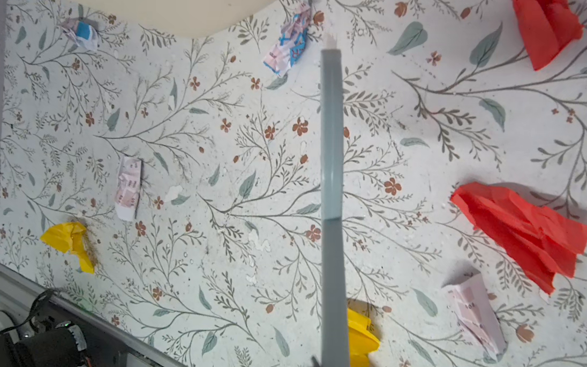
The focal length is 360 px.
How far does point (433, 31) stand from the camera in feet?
0.909

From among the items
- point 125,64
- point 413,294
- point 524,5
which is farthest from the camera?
point 125,64

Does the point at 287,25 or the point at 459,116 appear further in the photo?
the point at 287,25

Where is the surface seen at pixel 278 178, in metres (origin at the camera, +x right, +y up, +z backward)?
(-0.012, 0.004, -0.363)

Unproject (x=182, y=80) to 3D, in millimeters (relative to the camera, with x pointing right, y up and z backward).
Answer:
(-122, 110, -431)

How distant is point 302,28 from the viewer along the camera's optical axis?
334 mm

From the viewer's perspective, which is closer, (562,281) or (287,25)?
(562,281)

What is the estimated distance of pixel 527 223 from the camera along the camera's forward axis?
0.767 feet

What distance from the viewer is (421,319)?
0.288m

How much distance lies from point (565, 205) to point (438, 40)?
0.491 ft

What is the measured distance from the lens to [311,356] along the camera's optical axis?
1.131 ft

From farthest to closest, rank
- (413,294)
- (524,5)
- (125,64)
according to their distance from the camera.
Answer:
(125,64) → (413,294) → (524,5)

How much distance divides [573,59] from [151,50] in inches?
17.00

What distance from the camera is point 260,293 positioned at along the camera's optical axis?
380mm

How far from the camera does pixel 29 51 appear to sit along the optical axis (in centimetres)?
60.2

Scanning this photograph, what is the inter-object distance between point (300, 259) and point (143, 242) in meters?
0.228

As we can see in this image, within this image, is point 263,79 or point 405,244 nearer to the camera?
point 405,244

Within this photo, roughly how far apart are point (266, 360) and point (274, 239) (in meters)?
0.120

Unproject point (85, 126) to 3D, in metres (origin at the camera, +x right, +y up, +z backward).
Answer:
(-0.277, 0.072, -0.532)

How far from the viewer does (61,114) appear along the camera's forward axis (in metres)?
0.562

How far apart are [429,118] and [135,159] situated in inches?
14.16

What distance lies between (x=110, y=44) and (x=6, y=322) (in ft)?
1.528

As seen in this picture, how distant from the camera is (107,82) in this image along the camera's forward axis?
50.2 centimetres
